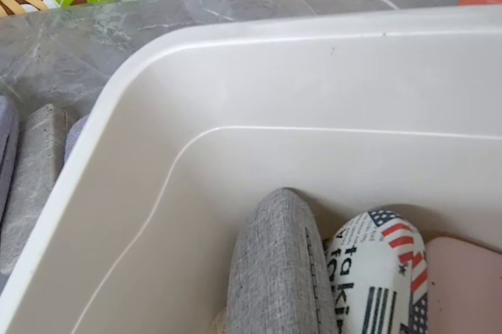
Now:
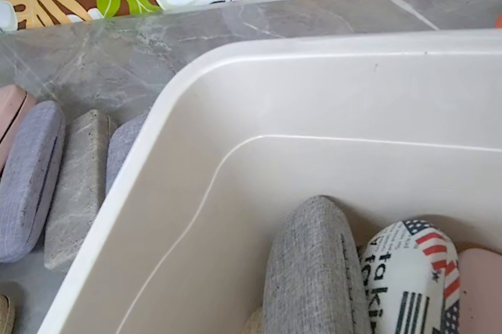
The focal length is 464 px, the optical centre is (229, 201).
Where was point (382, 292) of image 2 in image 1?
[348, 288]
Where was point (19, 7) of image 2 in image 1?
out of view
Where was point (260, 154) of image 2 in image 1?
[219, 147]
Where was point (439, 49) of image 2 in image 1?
[398, 29]
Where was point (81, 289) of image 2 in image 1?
[19, 304]
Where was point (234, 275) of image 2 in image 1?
[197, 275]
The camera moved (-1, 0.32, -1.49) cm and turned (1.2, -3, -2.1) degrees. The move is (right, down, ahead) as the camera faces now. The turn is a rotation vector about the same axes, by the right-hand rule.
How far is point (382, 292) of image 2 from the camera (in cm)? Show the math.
In image 1: (348, 288)
Lens distortion: small, but non-square pixels can throw off triangulation
Depth ≈ 23.5 cm
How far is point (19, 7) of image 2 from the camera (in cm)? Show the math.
In image 1: out of view, so can't triangulate
Depth ≈ 75.1 cm
